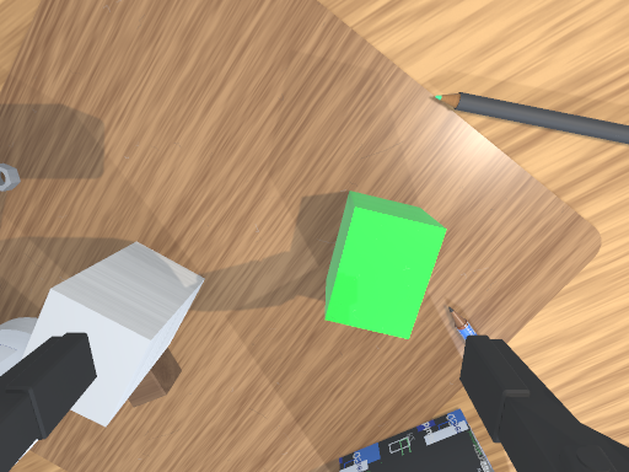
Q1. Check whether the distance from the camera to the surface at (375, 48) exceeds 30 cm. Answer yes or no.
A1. no

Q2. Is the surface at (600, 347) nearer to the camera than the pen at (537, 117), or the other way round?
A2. the pen at (537, 117)

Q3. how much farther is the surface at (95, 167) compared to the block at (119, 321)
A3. roughly 5 cm

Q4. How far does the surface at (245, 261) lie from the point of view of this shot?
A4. roughly 21 cm

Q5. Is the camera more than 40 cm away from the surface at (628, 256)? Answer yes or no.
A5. no

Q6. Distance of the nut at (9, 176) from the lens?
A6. roughly 20 cm

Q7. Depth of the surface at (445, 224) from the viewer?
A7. roughly 20 cm

